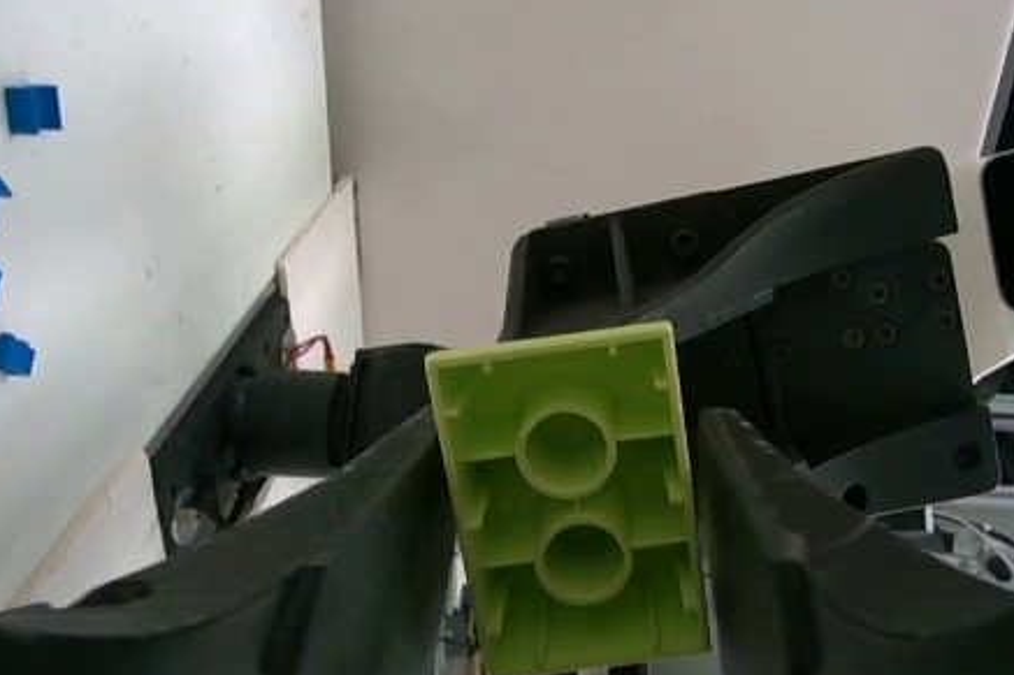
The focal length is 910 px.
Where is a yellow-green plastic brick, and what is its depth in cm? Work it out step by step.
Position in the image: (560, 427)
Edges: (547, 339), (593, 668)
Size in pixels = √((593 − 547)² + (668 − 339)²) = 332 px
Physical size ≈ 4.6 cm
Depth = focal length × physical size ÷ size in pixels = 910 × 4.6 ÷ 332 = 12.6 cm
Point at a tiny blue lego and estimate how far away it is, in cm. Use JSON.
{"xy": [8, 356], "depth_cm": 29.9}
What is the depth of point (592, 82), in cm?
72.7
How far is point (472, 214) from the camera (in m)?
0.778
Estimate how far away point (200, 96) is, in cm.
45.7
